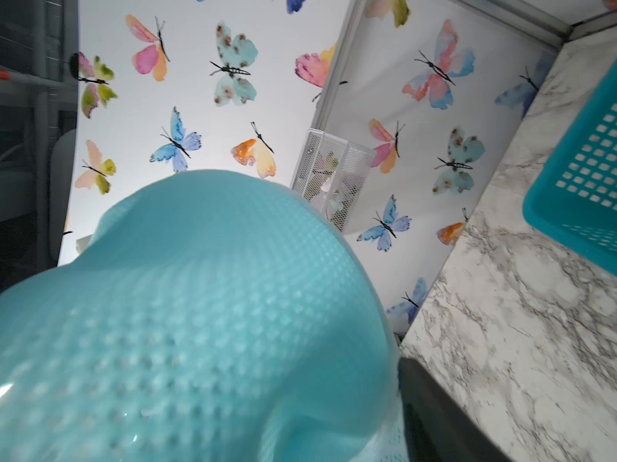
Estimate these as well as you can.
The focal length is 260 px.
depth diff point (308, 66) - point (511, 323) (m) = 0.146
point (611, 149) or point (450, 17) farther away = point (450, 17)
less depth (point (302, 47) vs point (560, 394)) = point (560, 394)
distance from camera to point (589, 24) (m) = 0.432
